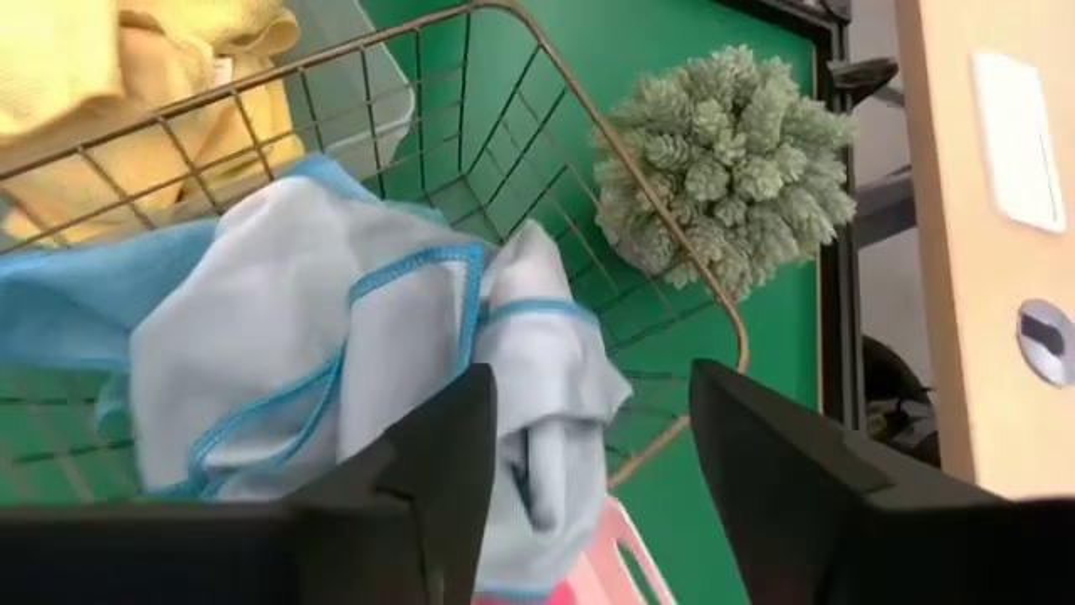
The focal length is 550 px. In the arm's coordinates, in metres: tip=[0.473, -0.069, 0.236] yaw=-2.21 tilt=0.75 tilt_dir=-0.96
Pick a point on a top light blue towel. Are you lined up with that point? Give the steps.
Top light blue towel: pixel (336, 352)
Spot straight below the gripper: (440, 463)
Gap right in the image ≈ -0.057 m
Gap up in the image ≈ 0.035 m
Image right, in the arm's axes = (cos(yaw), sin(yaw)) = (cos(-2.21), sin(-2.21)) = (-0.597, -0.803)
Image up, in the arm's axes = (-sin(yaw), cos(yaw)) = (0.803, -0.597)
Move = gap right · image right + gap up · image up = -0.057 · (-0.597, -0.803) + 0.035 · (0.803, -0.597) = (0.062, 0.025) m
New position = tip + move = (0.473, -0.069) + (0.062, 0.025) = (0.535, -0.044) m
Length of the move = √(0.062² + 0.025²) = 0.067 m
Lined up (within 0.02 m)? 0.067 ≥ 0.02, so no
